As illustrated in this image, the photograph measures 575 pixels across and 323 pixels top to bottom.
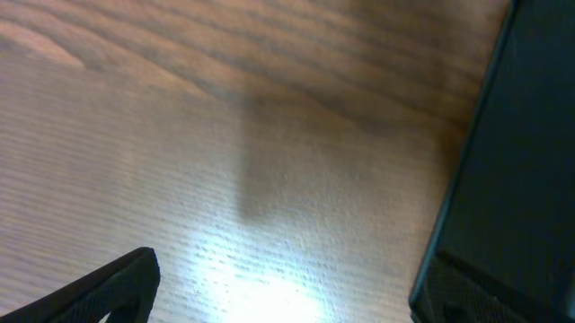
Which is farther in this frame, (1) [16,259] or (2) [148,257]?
(1) [16,259]

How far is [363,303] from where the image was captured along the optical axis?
0.550 ft

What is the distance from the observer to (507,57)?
0.499ft

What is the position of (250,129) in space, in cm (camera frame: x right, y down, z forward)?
(-2.2, -1.8, 16.4)

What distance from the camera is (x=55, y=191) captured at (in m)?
0.168

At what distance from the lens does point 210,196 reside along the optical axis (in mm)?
167

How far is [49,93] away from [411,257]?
22.8 cm

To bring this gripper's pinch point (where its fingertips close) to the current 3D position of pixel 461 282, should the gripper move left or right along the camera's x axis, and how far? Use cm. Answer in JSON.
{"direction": "right", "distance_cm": 4.6}

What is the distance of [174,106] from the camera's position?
0.539 ft

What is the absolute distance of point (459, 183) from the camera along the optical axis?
160 millimetres

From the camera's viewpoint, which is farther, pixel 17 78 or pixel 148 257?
pixel 17 78

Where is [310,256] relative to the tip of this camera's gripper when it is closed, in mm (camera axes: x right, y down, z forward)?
(13, 20, 72)

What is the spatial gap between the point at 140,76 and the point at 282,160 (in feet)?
0.305

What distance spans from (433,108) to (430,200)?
0.170 feet

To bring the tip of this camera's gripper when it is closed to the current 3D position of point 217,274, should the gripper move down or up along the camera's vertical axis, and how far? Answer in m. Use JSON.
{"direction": "down", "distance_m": 0.032}

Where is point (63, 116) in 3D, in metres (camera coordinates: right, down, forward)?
(-0.130, -0.026, 0.166)

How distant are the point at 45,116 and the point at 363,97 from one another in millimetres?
182

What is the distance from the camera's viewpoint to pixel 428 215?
6.46 inches

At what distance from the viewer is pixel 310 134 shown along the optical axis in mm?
163

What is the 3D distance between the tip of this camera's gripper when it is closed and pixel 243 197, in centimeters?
7.7

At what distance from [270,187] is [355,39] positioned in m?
0.094

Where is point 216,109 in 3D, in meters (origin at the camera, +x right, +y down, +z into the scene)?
(-0.041, -0.029, 0.164)

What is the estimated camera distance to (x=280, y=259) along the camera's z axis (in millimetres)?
167

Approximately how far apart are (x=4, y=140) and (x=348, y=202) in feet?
0.662
